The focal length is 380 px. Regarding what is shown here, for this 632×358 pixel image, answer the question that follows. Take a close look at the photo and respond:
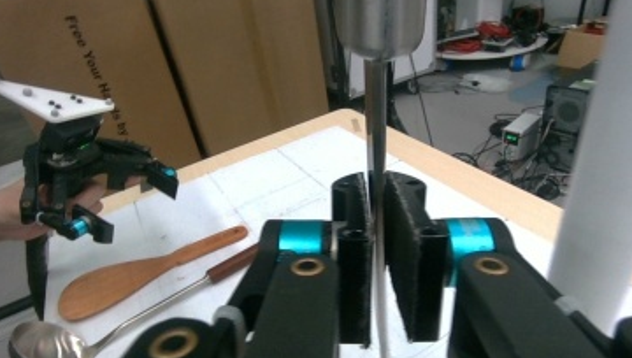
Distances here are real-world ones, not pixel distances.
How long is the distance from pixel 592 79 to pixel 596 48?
0.97 m

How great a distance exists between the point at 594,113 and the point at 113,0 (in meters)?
2.05

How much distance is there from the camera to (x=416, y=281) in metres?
0.08

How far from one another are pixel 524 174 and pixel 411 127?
784 millimetres

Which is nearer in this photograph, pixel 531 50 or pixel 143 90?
pixel 143 90

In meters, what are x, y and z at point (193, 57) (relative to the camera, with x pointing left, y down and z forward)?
(0.586, -0.587, 1.887)

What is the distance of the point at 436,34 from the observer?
273.2 centimetres

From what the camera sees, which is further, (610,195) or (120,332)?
(120,332)

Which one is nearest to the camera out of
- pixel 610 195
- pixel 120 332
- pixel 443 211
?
pixel 610 195

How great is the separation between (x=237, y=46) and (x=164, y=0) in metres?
0.38

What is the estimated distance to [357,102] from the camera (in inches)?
96.95

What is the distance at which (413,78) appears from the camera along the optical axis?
2.69 m

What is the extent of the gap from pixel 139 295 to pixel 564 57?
9.220 ft

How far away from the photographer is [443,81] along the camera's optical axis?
2.77m

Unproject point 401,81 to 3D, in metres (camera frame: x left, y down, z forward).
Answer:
(-0.595, -0.676, 2.647)

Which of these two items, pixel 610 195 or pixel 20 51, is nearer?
pixel 610 195

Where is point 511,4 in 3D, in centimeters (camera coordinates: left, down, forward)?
(-165.0, -147.1, 315.9)

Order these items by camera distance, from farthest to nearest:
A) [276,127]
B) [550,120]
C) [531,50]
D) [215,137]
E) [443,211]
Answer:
[531,50] → [276,127] → [215,137] → [550,120] → [443,211]

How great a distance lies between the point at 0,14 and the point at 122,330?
1749 mm

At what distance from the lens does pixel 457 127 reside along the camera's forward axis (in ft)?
7.09

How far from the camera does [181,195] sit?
2.034ft

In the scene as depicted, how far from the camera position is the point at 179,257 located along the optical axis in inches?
18.80

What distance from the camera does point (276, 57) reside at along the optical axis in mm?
2100
